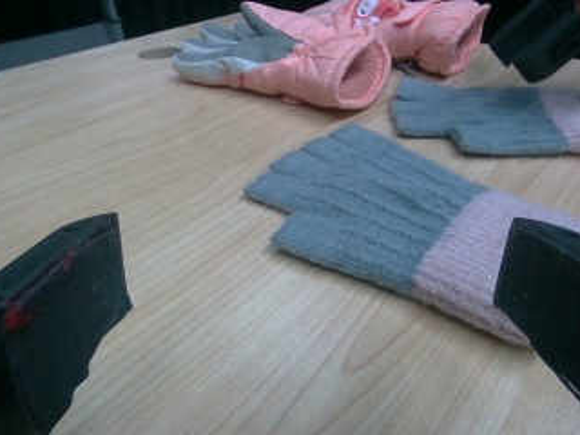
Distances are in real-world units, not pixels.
Can you measure the point at (499, 368) to the point at (187, 303)?
about 11.8 centimetres
What distance is the point at (483, 370) from the camera at?
about 13.9 centimetres
What depth would a depth sensor at the camera report for the point at (136, 370)?
about 13.6 centimetres
Give an estimate of the distance between the point at (483, 370) and the point at (87, 104).
about 34.2 centimetres
Of the point at (419, 278) and the point at (87, 104), which is a longer way from the camera?
the point at (87, 104)
Less than 8.1 centimetres from the camera: is that where the point at (187, 303) is? (yes/no)
no
